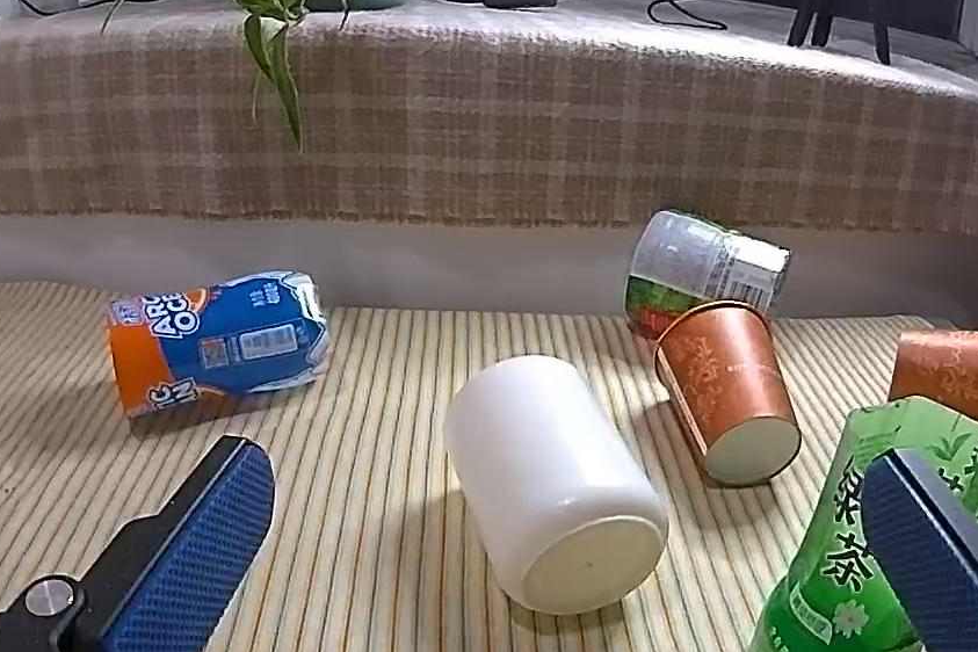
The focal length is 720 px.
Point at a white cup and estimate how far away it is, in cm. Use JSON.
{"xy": [567, 515], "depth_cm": 24.2}
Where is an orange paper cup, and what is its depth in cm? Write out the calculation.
Location: (716, 357)
Edges: (676, 410), (783, 378)
Size in pixels = √((783 − 676)² + (410 − 378)²) = 112 px
True size ≈ 5.9 cm
Depth = focal length × true size / size in pixels = 720 × 5.9 / 112 = 37.9 cm
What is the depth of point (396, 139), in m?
0.47
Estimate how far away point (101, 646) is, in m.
0.06
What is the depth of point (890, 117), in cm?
52.1
